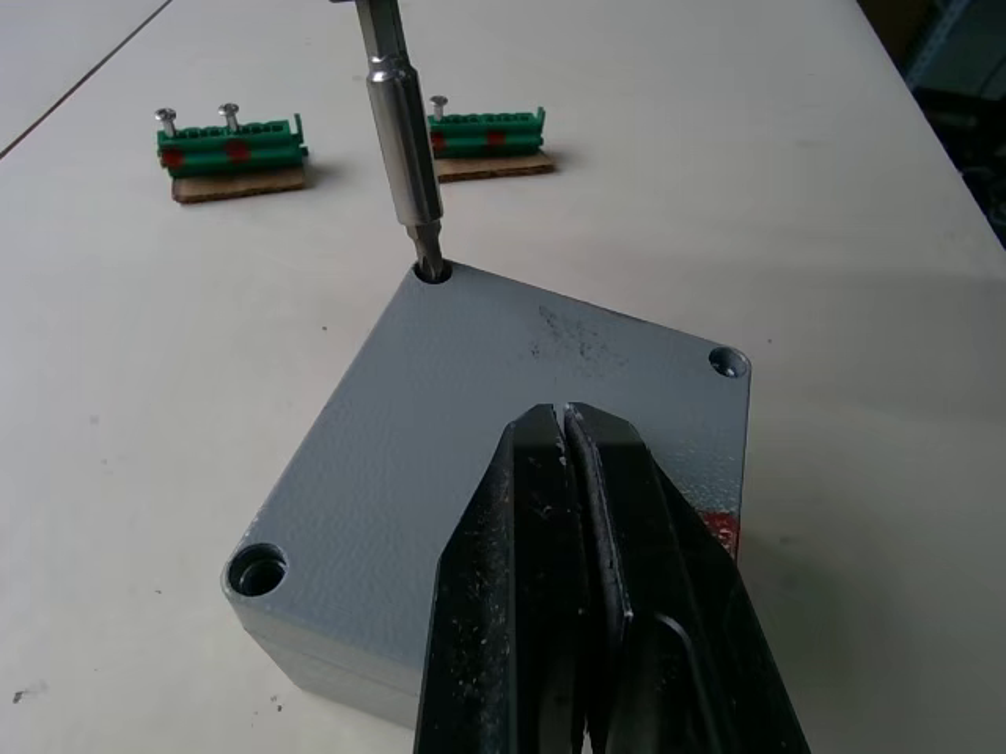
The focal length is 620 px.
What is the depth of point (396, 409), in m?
0.108
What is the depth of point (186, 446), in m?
0.156
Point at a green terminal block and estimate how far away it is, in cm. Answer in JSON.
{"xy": [491, 134], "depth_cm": 23.5}
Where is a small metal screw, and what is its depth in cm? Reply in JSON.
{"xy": [165, 113], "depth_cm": 19.8}
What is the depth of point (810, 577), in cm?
15.0
